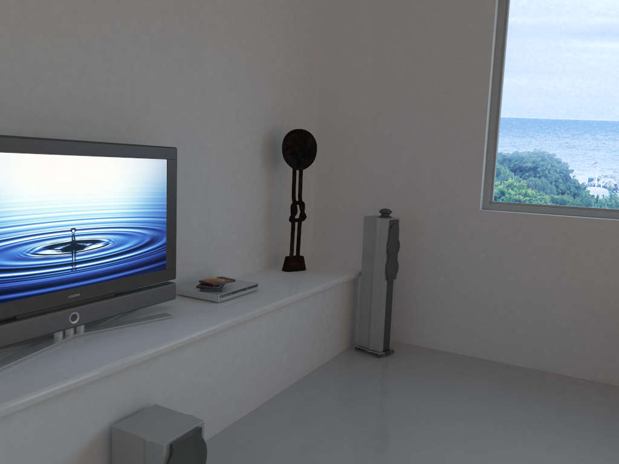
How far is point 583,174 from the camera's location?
157 inches

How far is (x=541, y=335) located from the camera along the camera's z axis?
4113 mm

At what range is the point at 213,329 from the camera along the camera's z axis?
9.12 feet

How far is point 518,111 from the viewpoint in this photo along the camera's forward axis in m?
4.17

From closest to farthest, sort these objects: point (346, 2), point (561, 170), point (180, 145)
1. point (180, 145)
2. point (561, 170)
3. point (346, 2)

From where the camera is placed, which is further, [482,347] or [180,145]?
[482,347]

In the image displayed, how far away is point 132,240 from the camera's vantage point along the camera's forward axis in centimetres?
278

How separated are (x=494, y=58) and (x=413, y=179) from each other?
3.69 ft

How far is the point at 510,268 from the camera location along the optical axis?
164 inches

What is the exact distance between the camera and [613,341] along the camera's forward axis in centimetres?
388

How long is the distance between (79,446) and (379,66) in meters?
3.63

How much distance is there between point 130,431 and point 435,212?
300cm

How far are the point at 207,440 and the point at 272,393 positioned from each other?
2.14ft

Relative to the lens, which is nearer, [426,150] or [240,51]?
[240,51]

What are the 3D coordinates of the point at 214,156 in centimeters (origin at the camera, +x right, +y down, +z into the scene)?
(-65, -52, 367)

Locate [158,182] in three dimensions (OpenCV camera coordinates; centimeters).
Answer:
(-82, -27, 290)

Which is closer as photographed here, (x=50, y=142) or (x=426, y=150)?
(x=50, y=142)

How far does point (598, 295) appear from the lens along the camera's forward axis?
154 inches

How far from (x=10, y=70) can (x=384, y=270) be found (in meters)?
2.82

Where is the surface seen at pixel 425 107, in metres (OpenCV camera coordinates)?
(0.95, -1.02, 4.39)

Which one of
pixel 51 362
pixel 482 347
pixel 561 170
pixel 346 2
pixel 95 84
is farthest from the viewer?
pixel 346 2

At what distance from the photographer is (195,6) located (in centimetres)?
337

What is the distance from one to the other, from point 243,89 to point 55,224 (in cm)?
191
